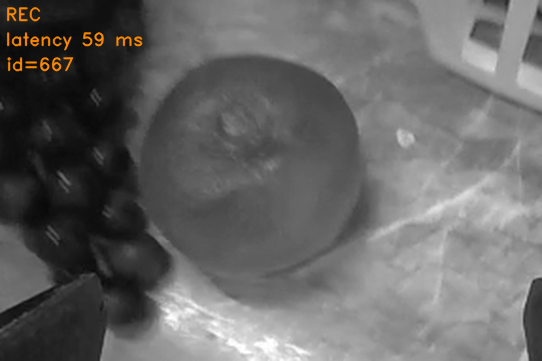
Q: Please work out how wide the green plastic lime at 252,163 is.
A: The span of the green plastic lime at 252,163 from edge to edge is 0.072 meters.
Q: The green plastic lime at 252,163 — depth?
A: Along the camera's viewing axis, the green plastic lime at 252,163 is 0.225 meters out.
